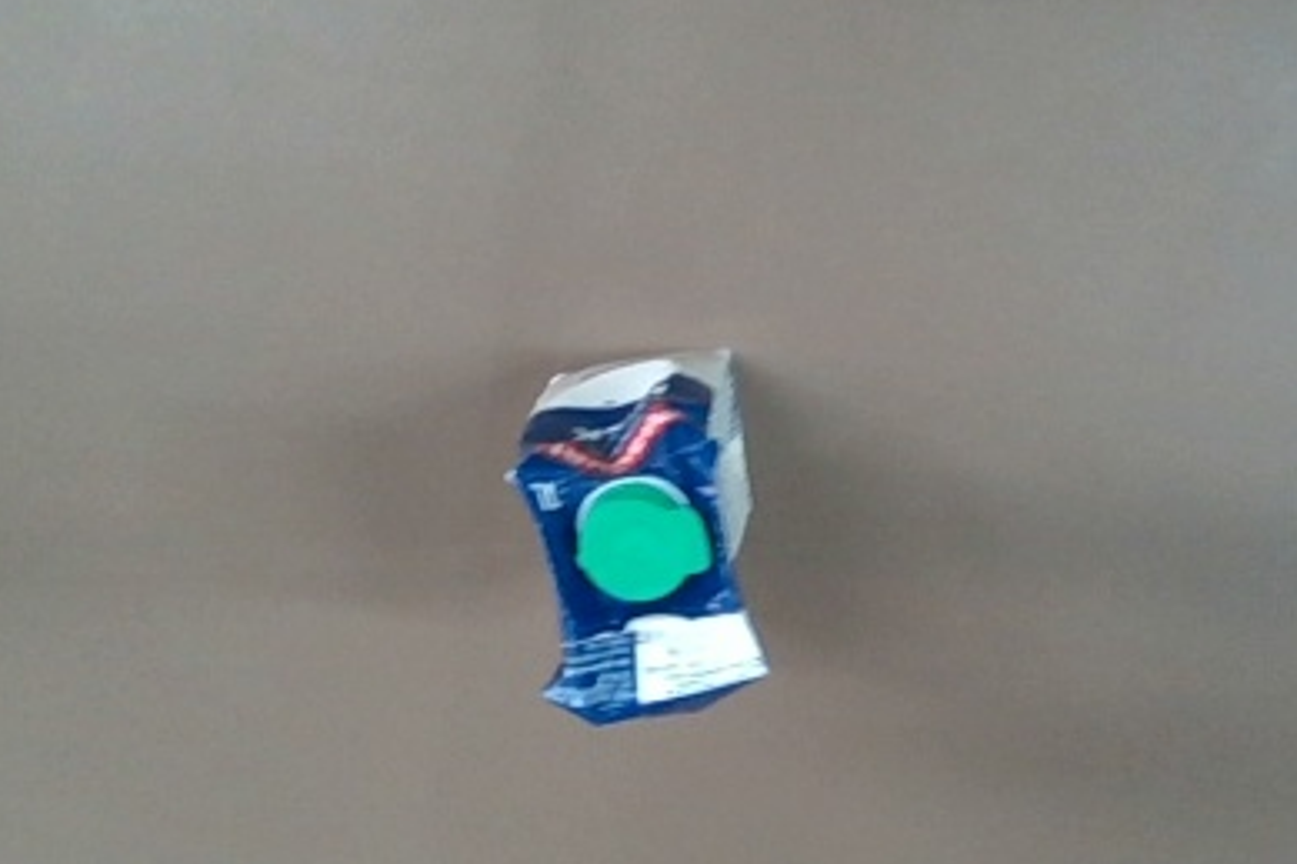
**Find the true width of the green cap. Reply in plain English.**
Width-wise, the green cap comes in at 3.3 cm.

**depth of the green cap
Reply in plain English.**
The distance from the camera to the green cap is 34.7 cm.

